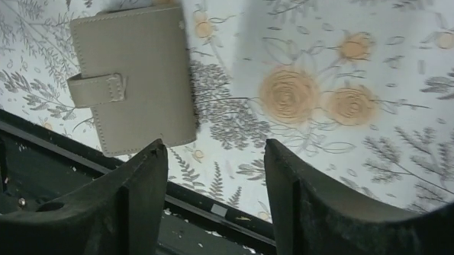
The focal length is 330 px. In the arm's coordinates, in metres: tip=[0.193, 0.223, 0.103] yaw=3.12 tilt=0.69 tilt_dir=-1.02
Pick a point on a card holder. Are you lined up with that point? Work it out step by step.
Card holder: pixel (130, 84)
Going straight down, the gripper lands at: (273, 93)
Error right in the picture ≈ -0.095 m
Error up in the picture ≈ 0.006 m
Picture right, in the arm's axes = (cos(yaw), sin(yaw)) = (cos(3.12), sin(3.12)) = (-1.000, 0.022)
Picture up, in the arm's axes = (-sin(yaw), cos(yaw)) = (-0.022, -1.000)
Move = error right · picture right + error up · picture up = -0.095 · (-1.000, 0.022) + 0.006 · (-0.022, -1.000) = (0.095, -0.008) m
Goal = tip + move = (0.193, 0.223) + (0.095, -0.008) = (0.288, 0.215) m
Length of the move = √(0.095² + (-0.008)²) = 0.095 m
Lined up (within 0.02 m)? 0.095 ≥ 0.02, so no
